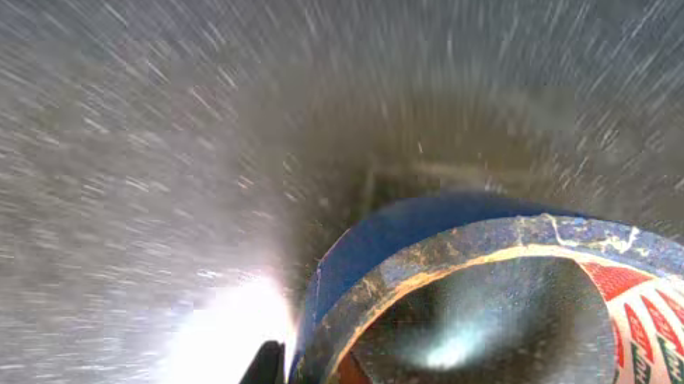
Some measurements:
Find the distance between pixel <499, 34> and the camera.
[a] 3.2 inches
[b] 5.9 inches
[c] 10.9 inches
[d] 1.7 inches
[b]

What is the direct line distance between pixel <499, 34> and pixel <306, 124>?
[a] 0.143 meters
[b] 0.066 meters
[b]

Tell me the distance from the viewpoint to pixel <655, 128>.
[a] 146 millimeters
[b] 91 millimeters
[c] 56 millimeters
[a]

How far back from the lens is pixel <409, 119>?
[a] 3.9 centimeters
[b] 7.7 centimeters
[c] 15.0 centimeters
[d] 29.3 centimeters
[c]

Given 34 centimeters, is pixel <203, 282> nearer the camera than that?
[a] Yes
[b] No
[a]

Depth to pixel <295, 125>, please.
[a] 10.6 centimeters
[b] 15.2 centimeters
[b]

